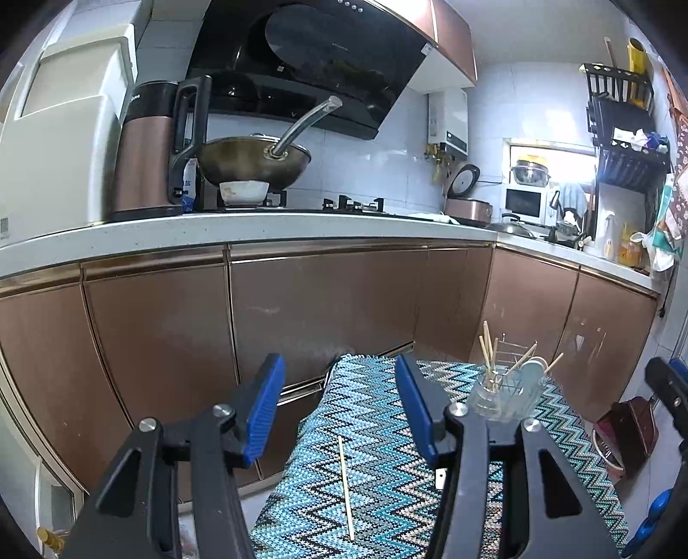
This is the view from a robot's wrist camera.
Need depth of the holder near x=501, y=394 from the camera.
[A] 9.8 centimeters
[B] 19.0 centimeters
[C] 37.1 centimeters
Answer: [C] 37.1 centimeters
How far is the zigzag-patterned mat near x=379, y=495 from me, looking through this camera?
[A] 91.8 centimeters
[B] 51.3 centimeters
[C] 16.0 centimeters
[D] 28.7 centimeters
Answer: [D] 28.7 centimeters
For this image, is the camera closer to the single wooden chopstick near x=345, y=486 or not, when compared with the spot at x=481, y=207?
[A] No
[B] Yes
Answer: [B] Yes
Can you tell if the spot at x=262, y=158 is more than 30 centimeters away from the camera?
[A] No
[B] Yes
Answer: [B] Yes
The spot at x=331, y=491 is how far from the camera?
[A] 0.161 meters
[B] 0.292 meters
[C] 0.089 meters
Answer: [B] 0.292 meters
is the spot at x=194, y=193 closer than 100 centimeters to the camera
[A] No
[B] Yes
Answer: [B] Yes
